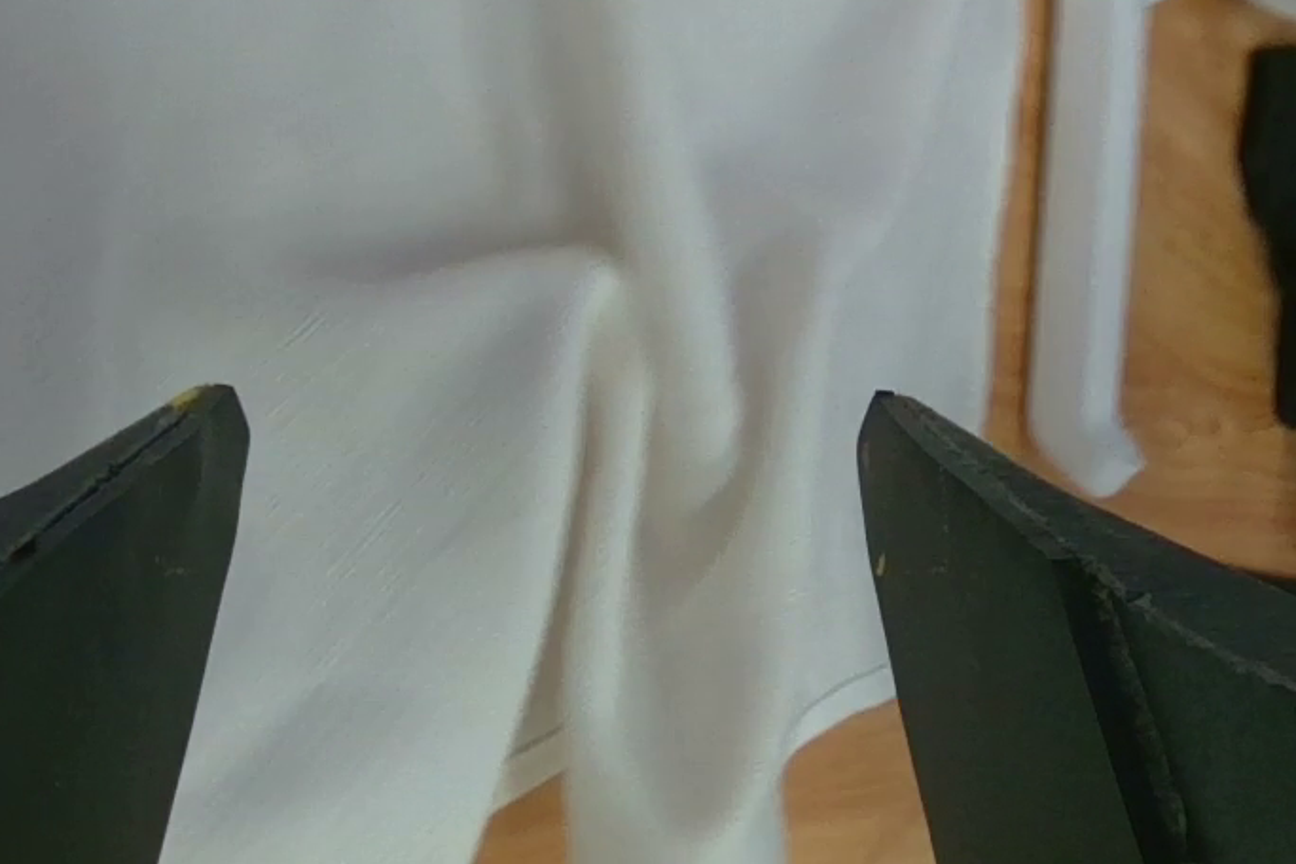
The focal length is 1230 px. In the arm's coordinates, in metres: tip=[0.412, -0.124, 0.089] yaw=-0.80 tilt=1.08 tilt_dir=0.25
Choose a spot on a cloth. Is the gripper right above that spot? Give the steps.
Cloth: pixel (38, 4)
Going straight down, the gripper lands at: (220, 379)
Error right in the image ≈ -0.031 m
Error up in the image ≈ 0.060 m
Image right, in the arm's axes = (cos(yaw), sin(yaw)) = (cos(-0.80), sin(-0.80)) = (0.697, -0.717)
Image up, in the arm's axes = (-sin(yaw), cos(yaw)) = (0.717, 0.697)
Move = error right × image right + error up × image up = -0.031 × (0.697, -0.717) + 0.060 × (0.717, 0.697) = (0.021, 0.064) m
New position = tip + move = (0.412, -0.124) + (0.021, 0.064) = (0.433, -0.060) m
Length of the move = √(0.021² + 0.064²) = 0.067 m
Lined up (within 0.02 m)? 0.067 ≥ 0.02, so no
